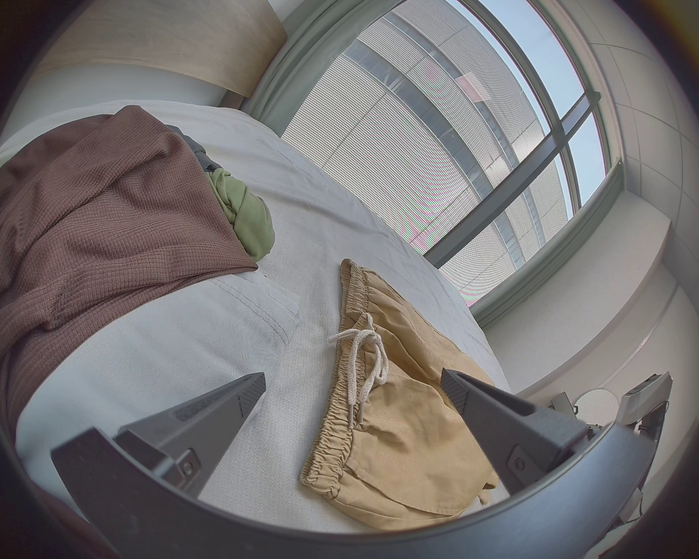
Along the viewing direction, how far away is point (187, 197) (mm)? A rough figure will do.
about 126 mm
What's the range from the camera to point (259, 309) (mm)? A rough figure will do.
about 134 mm
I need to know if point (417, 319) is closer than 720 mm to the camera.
yes
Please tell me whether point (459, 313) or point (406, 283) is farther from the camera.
point (459, 313)
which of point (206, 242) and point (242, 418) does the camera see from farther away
point (206, 242)
